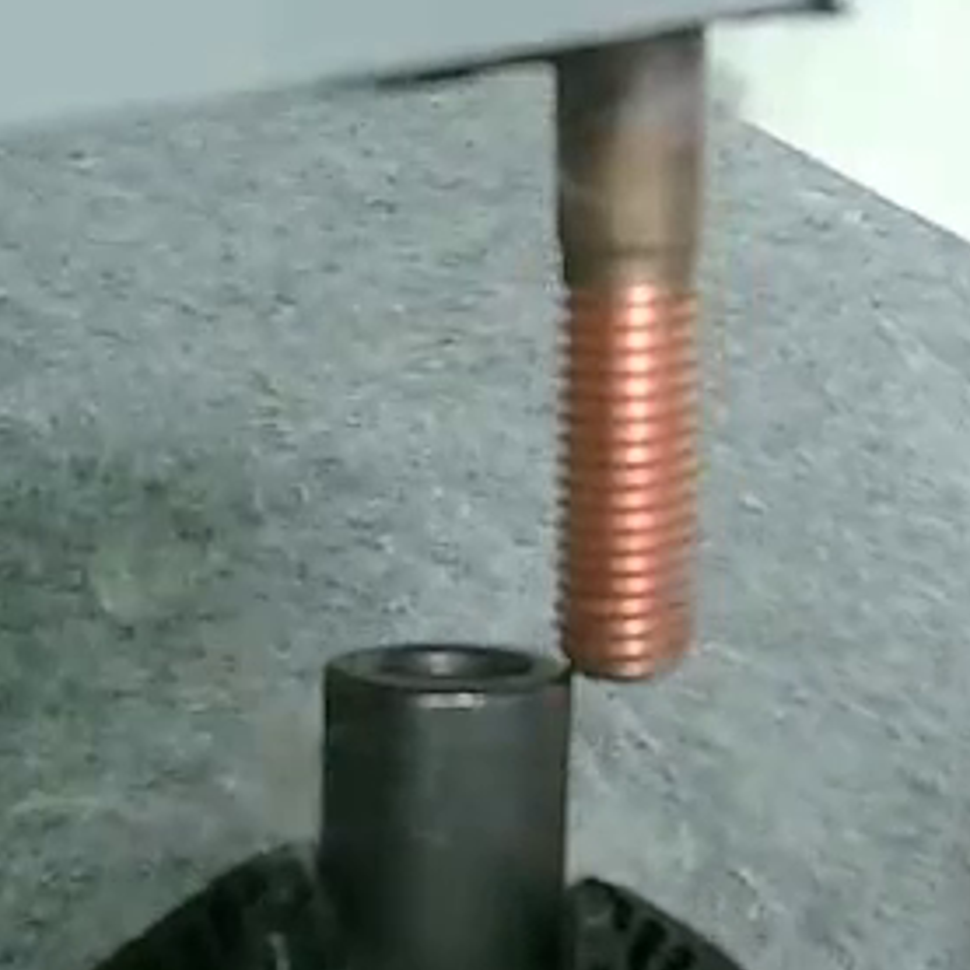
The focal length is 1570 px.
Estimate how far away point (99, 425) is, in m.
0.352
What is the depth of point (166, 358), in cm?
37.8
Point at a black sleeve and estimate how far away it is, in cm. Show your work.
Pixel: (442, 877)
Edges: (313, 903), (565, 903)
Size in the image = 565 − 313 = 252 px
True size ≈ 1.8 cm
Depth = focal length × true size / size in the image = 1570 × 1.8 / 252 = 11.2 cm
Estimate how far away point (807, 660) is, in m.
0.340
